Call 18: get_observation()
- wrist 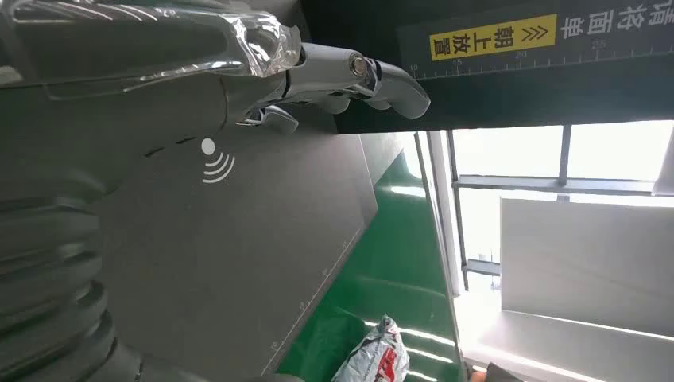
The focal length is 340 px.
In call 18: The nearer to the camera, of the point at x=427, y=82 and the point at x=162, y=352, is the point at x=162, y=352.
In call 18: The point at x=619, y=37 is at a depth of 239 millimeters.
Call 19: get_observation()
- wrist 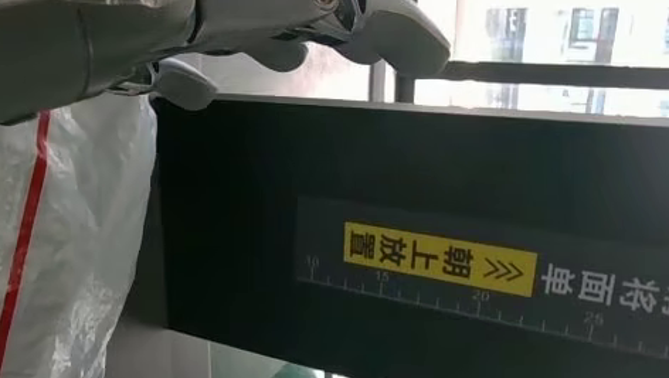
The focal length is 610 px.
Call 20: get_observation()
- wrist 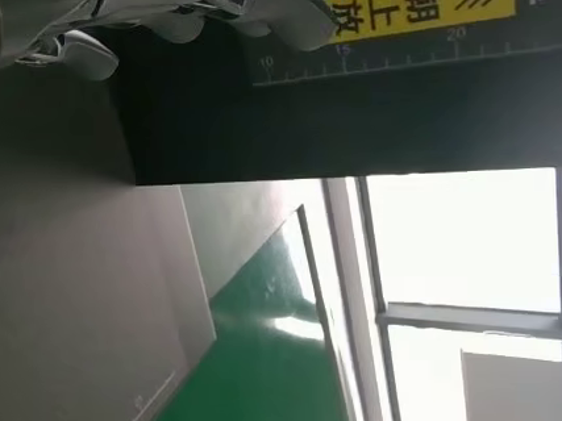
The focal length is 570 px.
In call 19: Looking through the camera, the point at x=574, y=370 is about 288 millimeters away.
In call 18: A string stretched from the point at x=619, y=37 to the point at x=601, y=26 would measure 14 millimeters.
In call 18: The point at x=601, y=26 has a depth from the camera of 241 millimeters.
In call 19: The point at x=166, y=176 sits 367 millimeters from the camera.
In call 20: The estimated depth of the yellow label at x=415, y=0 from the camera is 259 millimeters.
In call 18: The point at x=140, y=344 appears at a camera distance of 206 millimeters.
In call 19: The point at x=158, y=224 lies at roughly 372 millimeters from the camera.
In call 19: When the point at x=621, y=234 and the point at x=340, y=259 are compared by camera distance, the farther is the point at x=340, y=259.
